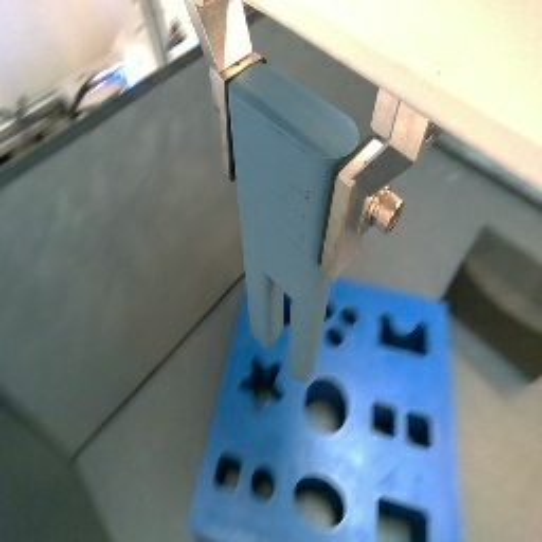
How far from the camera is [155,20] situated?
512mm

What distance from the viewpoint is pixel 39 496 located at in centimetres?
28.6

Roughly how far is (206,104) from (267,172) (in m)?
0.316

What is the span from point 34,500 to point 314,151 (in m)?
0.321

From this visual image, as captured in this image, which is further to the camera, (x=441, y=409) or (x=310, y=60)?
(x=310, y=60)

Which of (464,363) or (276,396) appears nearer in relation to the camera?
(276,396)

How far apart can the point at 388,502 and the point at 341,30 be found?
1.001 ft

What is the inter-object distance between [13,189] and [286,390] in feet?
1.016

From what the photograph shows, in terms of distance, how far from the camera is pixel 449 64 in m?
0.069

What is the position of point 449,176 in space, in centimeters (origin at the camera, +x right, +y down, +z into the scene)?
(30.5, -11.9, 54.1)

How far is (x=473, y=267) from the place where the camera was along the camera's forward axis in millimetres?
450

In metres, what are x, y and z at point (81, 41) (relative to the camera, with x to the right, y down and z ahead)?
(-0.438, -0.416, 0.785)

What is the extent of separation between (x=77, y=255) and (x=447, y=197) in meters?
0.523

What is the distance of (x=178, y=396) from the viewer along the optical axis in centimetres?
38.7

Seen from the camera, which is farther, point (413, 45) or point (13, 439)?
point (13, 439)

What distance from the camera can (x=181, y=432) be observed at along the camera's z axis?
36.9 cm

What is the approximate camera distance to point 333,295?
38.5 cm

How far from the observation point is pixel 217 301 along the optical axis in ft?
1.439

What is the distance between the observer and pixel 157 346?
399mm

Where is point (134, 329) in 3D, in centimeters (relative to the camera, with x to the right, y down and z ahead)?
(-15.1, 4.9, 38.5)

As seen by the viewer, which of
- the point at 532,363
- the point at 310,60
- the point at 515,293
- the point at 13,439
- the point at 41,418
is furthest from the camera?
the point at 310,60

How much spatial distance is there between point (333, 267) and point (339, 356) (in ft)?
0.735

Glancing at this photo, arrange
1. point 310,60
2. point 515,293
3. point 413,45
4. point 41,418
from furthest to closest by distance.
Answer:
point 310,60 > point 515,293 > point 41,418 > point 413,45
